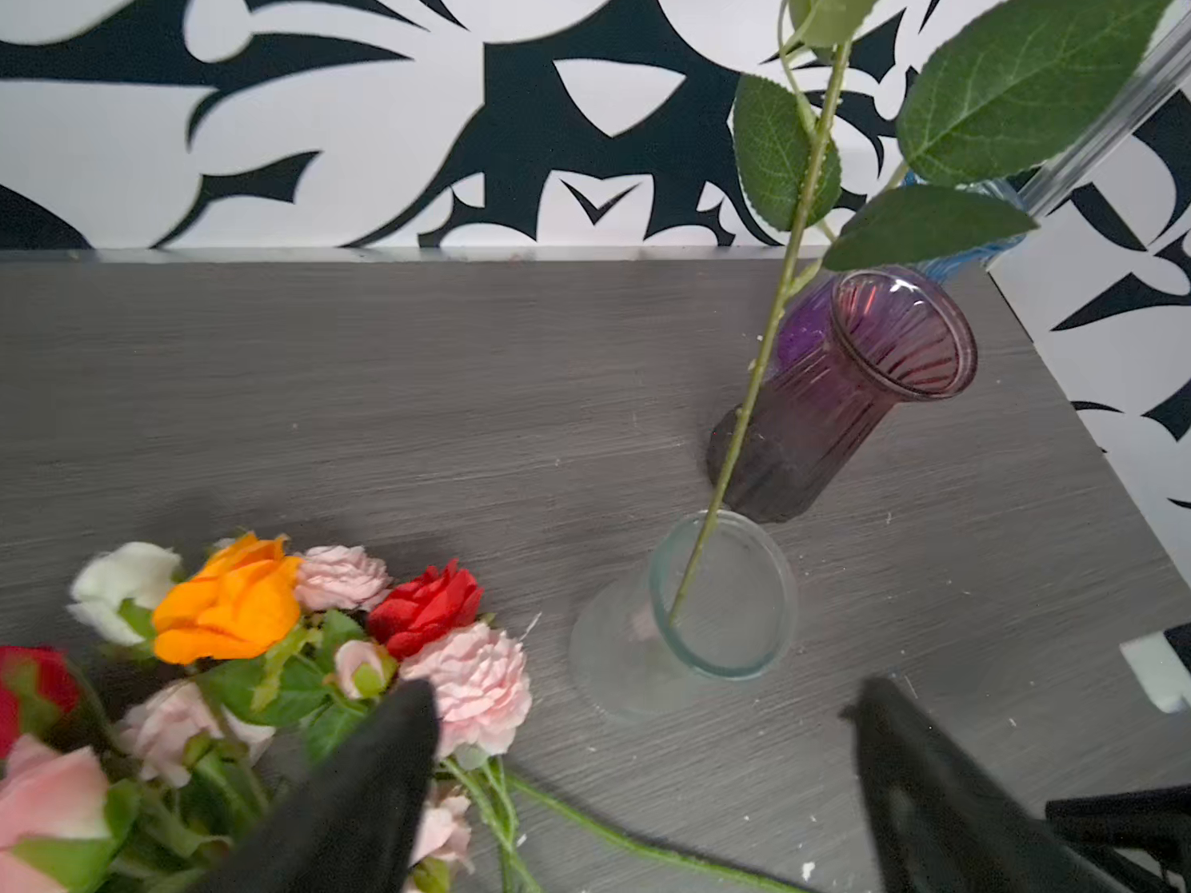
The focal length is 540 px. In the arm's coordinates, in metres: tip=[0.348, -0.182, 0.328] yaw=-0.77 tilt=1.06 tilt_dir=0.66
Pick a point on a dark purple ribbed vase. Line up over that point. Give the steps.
Dark purple ribbed vase: pixel (849, 390)
Where the gripper would land: (517, 769)
Gap right in the image ~ 0.170 m
Gap up in the image ~ 0.183 m
Image right, in the arm's axes = (cos(yaw), sin(yaw)) = (cos(-0.77), sin(-0.77)) = (0.718, -0.696)
Image up, in the arm's axes = (-sin(yaw), cos(yaw)) = (0.696, 0.718)
Move = gap right * image right + gap up * image up = 0.170 * (0.718, -0.696) + 0.183 * (0.696, 0.718) = (0.249, 0.013) m
Goal = tip + move = (0.348, -0.182) + (0.249, 0.013) = (0.597, -0.169) m
Distance to move = sqrt(0.249**2 + 0.013**2) = 0.249 m
Lined up before the move (within 0.02 m)? 0.249 >= 0.02, so no
